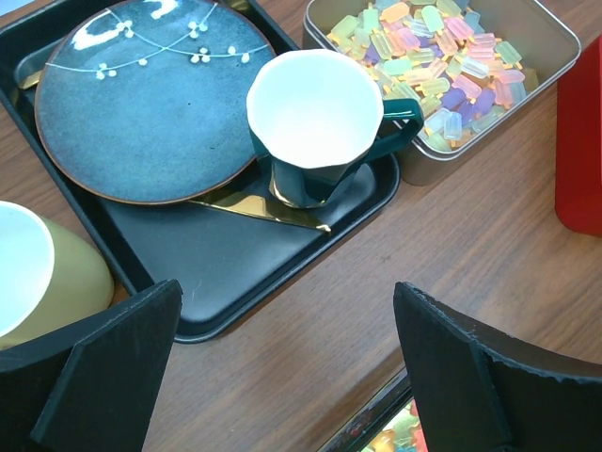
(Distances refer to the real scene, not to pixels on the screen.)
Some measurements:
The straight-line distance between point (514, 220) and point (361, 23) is 24.5 cm.
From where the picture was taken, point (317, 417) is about 27.9 cm away.
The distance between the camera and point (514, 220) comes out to 33.1 cm.
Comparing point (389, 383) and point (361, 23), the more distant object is point (361, 23).
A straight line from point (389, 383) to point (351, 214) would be 14.1 cm long.
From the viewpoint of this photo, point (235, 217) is 31.8 cm away.
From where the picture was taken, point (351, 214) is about 32.1 cm away.
